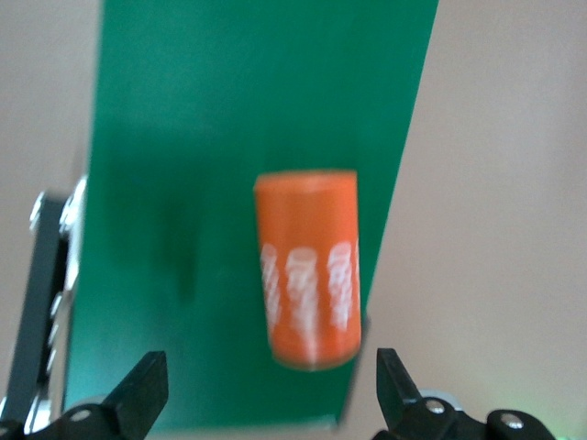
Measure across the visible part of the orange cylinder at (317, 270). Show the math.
Real span ≈ 4.4 cm
Opposite edges: (261, 272), (357, 269)
Span in pixels = √((357 - 261)² + (272 - 269)²) = 96 px
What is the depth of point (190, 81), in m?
0.155
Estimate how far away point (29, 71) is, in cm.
19.6
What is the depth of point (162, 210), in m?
0.164
